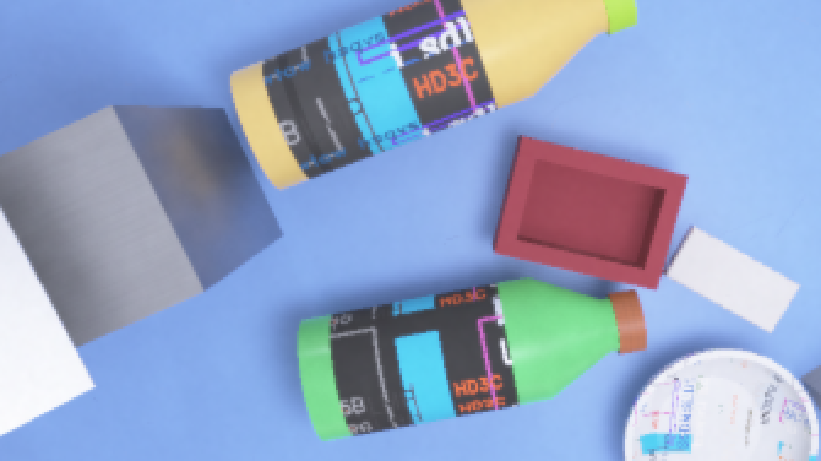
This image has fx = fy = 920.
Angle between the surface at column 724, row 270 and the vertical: 90°
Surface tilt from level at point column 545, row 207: 0°
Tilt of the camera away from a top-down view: 8°
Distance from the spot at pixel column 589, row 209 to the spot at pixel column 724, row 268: 7.5 cm
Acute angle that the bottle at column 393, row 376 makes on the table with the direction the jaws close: 12°
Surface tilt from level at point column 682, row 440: 0°
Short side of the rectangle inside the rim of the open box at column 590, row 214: 3.9 cm
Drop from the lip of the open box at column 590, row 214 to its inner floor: 2.0 cm
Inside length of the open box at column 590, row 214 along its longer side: 6.3 cm
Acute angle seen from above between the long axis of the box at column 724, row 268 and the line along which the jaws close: 28°
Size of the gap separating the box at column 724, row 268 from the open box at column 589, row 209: 0.7 cm
